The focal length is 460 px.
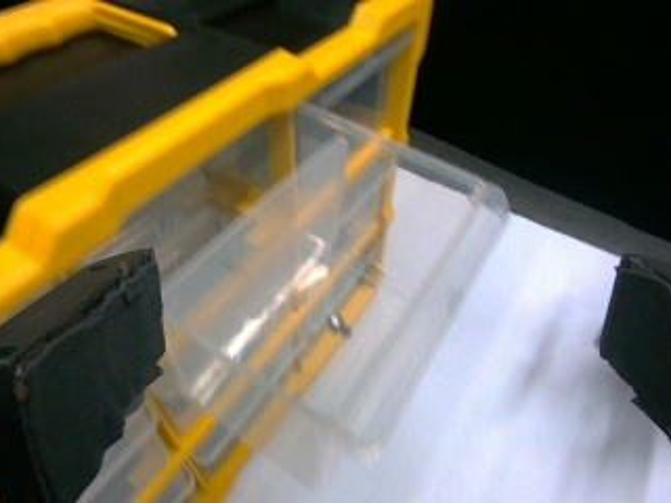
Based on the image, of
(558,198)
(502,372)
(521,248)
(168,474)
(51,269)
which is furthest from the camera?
(558,198)

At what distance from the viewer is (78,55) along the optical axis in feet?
0.74

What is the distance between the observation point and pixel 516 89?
1308 mm

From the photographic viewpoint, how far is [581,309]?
19.76 inches

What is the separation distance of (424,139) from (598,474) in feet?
4.46

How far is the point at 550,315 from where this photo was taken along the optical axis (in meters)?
0.49

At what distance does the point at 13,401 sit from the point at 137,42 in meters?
0.23

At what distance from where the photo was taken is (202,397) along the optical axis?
6.88 inches

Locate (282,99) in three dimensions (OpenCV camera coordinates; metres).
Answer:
(-0.023, -0.066, 0.196)

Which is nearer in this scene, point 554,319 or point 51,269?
point 51,269

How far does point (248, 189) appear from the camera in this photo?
0.909 feet

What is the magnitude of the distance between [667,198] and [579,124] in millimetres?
323

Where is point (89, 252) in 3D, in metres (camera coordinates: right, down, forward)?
(-0.077, 0.000, 0.141)

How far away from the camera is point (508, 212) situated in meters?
0.18

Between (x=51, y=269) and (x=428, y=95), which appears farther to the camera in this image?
(x=428, y=95)

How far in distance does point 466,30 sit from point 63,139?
1.35m

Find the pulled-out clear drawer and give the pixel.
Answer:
(388,273)

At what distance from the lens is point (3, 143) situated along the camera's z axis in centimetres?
15.0
